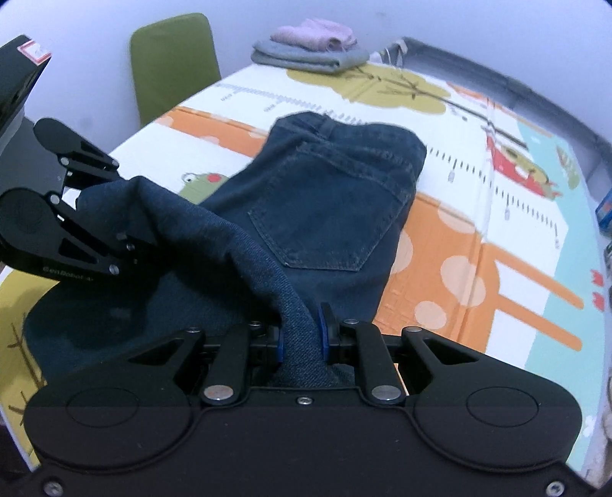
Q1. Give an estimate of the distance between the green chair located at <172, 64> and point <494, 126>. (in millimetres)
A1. 1239 millimetres

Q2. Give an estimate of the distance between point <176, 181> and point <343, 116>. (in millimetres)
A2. 301 millimetres

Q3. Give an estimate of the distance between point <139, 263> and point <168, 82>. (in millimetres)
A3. 1235 millimetres

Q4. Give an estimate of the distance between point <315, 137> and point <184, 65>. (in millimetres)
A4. 1093 millimetres

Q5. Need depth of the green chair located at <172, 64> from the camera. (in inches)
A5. 39.5 inches

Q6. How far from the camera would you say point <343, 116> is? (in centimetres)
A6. 47.4 centimetres

